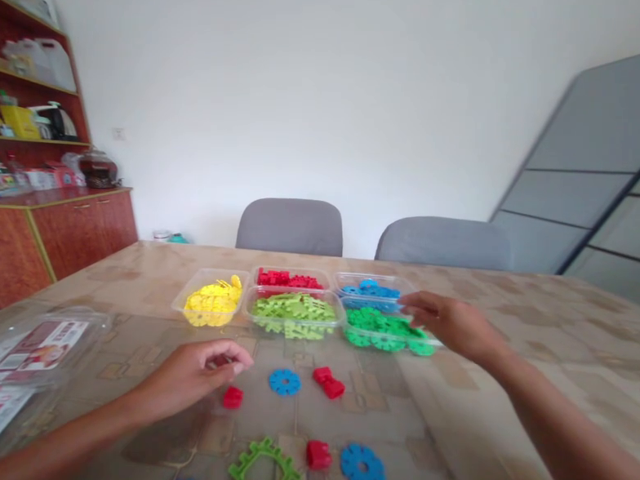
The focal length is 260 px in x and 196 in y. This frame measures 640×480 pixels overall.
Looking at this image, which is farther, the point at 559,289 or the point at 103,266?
the point at 559,289

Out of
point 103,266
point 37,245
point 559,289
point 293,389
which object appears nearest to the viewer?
point 293,389

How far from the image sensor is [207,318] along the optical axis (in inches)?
15.65

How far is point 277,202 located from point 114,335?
30.37 inches

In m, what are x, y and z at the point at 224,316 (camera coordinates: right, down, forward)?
(-0.159, 0.171, 0.405)

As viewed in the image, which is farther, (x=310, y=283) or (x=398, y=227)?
(x=398, y=227)

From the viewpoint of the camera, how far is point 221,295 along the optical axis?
44.1cm

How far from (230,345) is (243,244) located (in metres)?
0.74

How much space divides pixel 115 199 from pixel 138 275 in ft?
4.30

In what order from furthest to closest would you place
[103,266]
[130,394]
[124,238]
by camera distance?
[124,238] → [103,266] → [130,394]

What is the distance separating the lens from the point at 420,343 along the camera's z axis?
0.44 metres

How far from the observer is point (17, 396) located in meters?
0.22

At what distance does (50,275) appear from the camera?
1.02 meters

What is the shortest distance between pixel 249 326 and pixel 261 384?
0.385ft

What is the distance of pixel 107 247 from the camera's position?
1.42 m

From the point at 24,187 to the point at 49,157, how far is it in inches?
12.92

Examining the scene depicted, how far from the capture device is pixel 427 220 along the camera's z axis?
88.2cm

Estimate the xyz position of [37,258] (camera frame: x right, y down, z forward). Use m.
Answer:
(-1.315, 0.118, 0.974)

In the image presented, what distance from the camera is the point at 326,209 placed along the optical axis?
1032 millimetres

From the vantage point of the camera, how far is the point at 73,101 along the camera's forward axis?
1.23 m

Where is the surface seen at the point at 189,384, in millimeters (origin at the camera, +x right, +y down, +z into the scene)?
(-125, 186, 226)

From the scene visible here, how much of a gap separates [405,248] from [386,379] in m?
0.57
